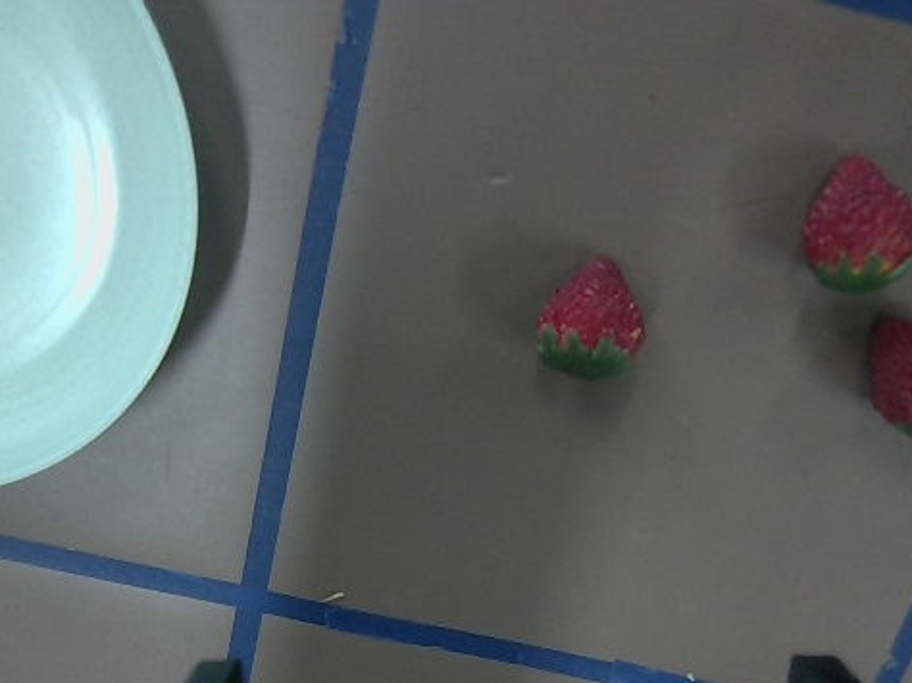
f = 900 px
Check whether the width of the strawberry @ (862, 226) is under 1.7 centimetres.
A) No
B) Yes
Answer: A)
